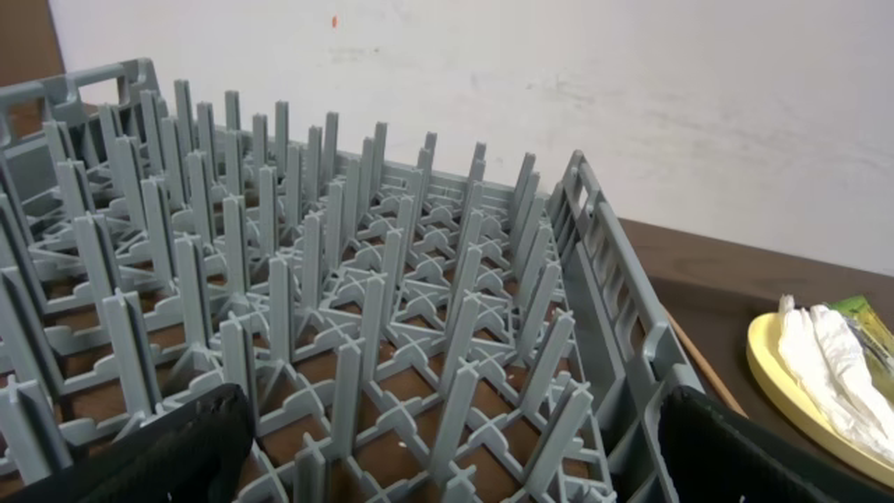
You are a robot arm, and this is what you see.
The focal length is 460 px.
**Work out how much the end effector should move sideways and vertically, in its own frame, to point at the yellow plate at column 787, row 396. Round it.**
To center the yellow plate at column 787, row 396 on the tool axis, the gripper moves 26 cm to the right and 18 cm down.

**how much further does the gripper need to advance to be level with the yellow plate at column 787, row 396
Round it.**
19 cm.

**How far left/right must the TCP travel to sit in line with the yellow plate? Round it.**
Roughly 26 cm to the right for the yellow plate.

